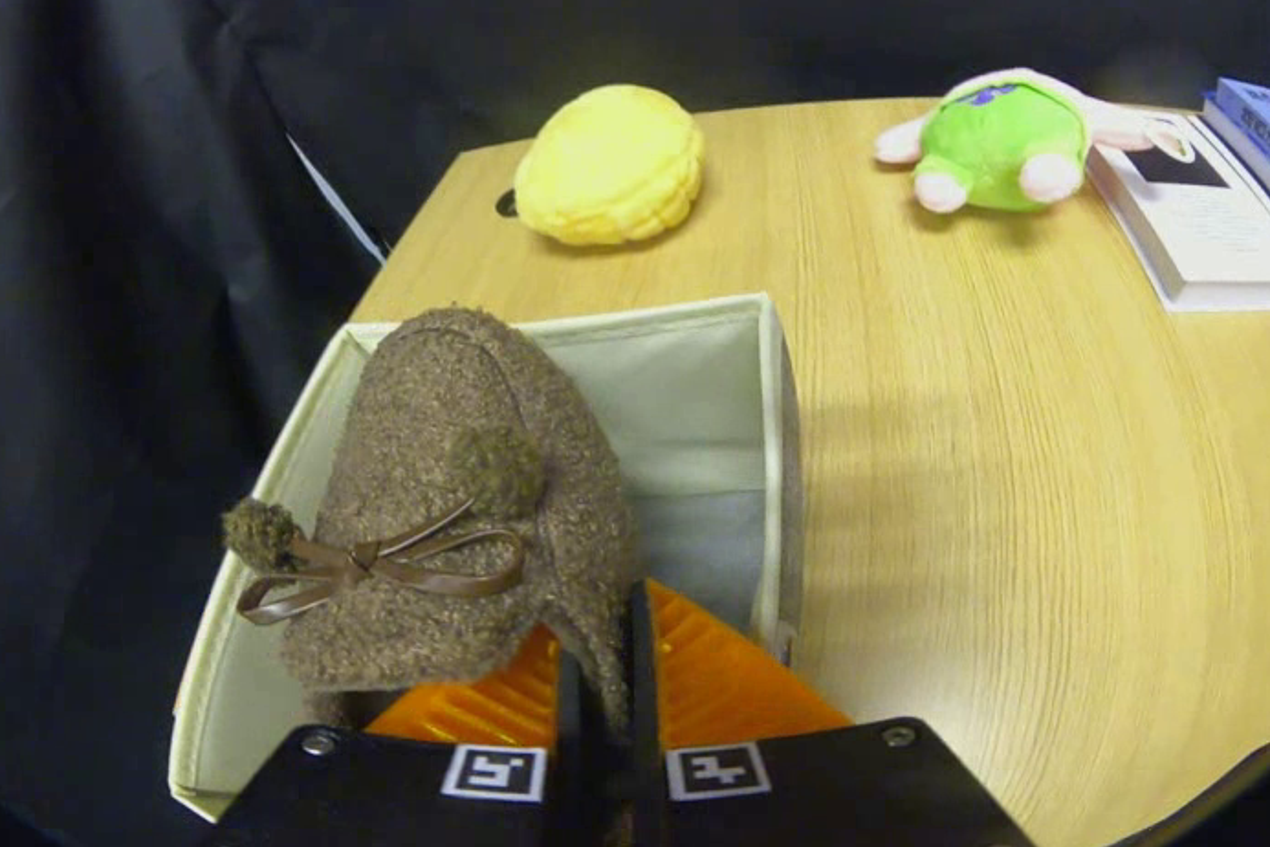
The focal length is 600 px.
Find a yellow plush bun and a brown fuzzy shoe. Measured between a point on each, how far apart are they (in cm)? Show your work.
Yellow plush bun: pixel (613, 171), depth ~ 42.8 cm
Brown fuzzy shoe: pixel (473, 523), depth ~ 12.1 cm
Difference across the image ~ 19.1 cm
Depth difference = 42.8 - 12.1 = 30.7 cm
Total distance = sqrt(difference across the image**2 + depth difference**2) = sqrt(19.1**2 + 30.7**2) = 36.2 cm
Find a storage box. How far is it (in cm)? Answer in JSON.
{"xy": [677, 367], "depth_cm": 22.4}
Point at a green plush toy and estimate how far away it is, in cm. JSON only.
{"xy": [1003, 138], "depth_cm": 31.6}
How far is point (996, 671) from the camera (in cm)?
19.8
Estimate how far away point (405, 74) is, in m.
0.74
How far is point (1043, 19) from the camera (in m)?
0.43
